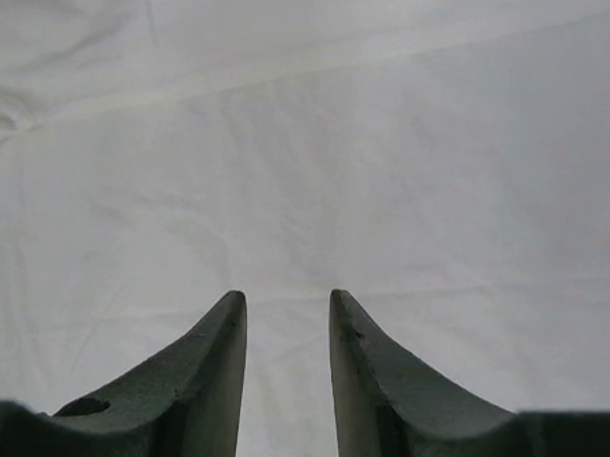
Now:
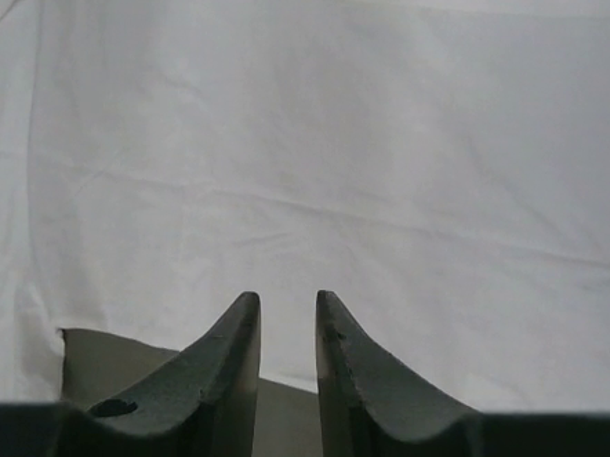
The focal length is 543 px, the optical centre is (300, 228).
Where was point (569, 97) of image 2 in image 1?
[571, 90]
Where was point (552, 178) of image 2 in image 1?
[554, 180]
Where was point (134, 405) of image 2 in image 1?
on the gripper
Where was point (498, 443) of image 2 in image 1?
on the gripper
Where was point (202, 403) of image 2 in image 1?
on the gripper
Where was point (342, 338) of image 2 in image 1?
on the gripper
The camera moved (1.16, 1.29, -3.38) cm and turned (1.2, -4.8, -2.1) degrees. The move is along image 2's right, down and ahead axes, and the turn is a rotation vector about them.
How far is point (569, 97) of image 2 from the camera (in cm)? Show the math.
Match in image 1: (571, 90)
Lens distortion: small
Corrected for the turn = (571, 90) rotated by (-1.2, 4.8, 2.1) degrees = (634, 107)
Parallax in x = 634 − 569 = 65 px
Pixels from centre = 634 − 300 = 334 px
Depth = (focal length × move right − pixels from centre × move ahead) / parallax = (543 × 1.16 − 334 × (-3.38)) / 65 = (629.88 − (-1128.92)) / 65 = 1758.8 / 65 = 27.1 cm
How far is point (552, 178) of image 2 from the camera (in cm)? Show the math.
Match in image 1: (554, 180)
Lens distortion: small
Corrected for the turn = (554, 180) rotated by (-1.2, 4.8, 2.1) degrees = (613, 200)
Parallax in x = 613 − 552 = 61 px
Pixels from centre = 613 − 300 = 313 px
Depth = (focal length × move right − pixels from centre × move ahead) / parallax = (543 × 1.16 − 313 × (-3.38)) / 61 = (629.88 − (-1057.94)) / 61 = 1687.82 / 61 = 27.7 cm
